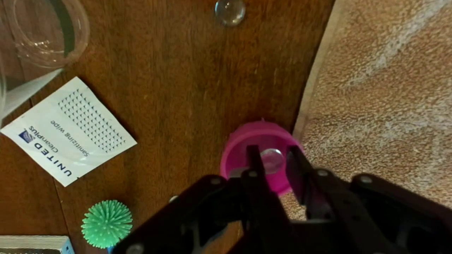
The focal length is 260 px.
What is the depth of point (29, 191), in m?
0.229
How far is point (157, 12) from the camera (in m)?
0.166
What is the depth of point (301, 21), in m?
0.170
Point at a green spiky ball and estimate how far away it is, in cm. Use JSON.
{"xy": [107, 224], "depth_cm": 21.3}
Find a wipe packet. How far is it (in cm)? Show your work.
Position in the image: (70, 132)
Opposite edges: (42, 100), (91, 170)
Size in pixels = √((91 - 42)² + (170 - 100)²) = 85 px
Real size ≈ 6.5 cm
Depth = focal length × real size / size in pixels = 260 × 6.5 / 85 = 19.9 cm
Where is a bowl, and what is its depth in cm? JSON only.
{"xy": [261, 132], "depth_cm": 17.1}
